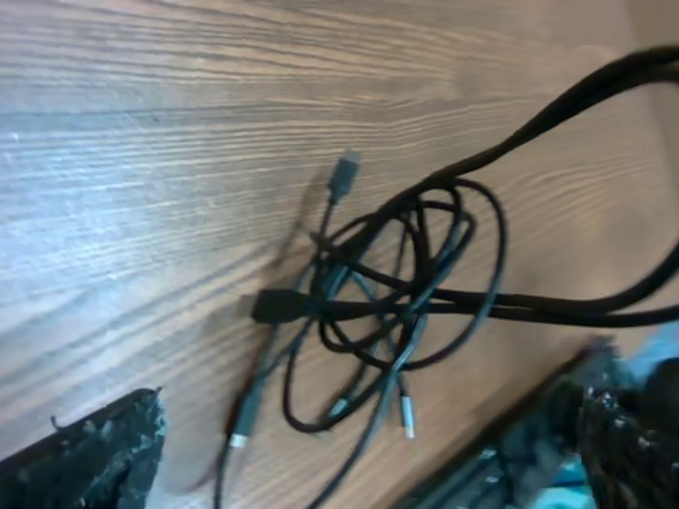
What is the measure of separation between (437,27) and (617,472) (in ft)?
1.460

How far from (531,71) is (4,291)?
1.773 ft

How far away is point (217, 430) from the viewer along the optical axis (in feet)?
0.876

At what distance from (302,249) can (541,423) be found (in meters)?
0.268

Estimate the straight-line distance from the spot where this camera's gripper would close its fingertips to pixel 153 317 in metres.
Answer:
0.194

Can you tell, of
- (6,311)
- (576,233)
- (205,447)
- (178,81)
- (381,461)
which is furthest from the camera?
(576,233)

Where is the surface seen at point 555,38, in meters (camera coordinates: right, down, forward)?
(0.282, -0.282, 0.574)

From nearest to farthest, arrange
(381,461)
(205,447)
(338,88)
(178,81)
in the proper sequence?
1. (205,447)
2. (178,81)
3. (381,461)
4. (338,88)

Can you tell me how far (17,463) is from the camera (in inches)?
2.62

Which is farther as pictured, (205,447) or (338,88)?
(338,88)

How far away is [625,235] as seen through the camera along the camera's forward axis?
2.006 feet

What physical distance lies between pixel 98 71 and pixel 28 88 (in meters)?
0.035

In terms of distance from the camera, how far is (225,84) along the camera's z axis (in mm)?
302

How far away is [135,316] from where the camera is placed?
253 millimetres

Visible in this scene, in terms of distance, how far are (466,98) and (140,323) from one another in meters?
0.356

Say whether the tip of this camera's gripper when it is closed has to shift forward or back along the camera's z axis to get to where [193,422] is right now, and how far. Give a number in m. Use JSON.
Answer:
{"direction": "forward", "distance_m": 0.166}

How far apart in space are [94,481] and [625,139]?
2.557ft

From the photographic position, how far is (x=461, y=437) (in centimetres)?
37.5

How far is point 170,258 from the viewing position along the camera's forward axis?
267 mm

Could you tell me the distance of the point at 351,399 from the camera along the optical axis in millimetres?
320

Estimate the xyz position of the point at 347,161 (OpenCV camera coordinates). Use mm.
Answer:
(7, -70, 348)

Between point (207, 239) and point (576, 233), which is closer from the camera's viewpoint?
point (207, 239)

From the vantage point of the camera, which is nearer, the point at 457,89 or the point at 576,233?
the point at 457,89

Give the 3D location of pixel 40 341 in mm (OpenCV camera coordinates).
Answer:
(-141, 41, 228)

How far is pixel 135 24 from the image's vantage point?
0.901ft

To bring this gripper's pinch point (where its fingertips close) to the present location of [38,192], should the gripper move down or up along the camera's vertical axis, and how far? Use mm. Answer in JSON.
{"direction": "up", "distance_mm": 64}

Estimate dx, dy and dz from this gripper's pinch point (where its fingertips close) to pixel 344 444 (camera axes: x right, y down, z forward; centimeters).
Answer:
(-0.3, 9.5, 21.6)
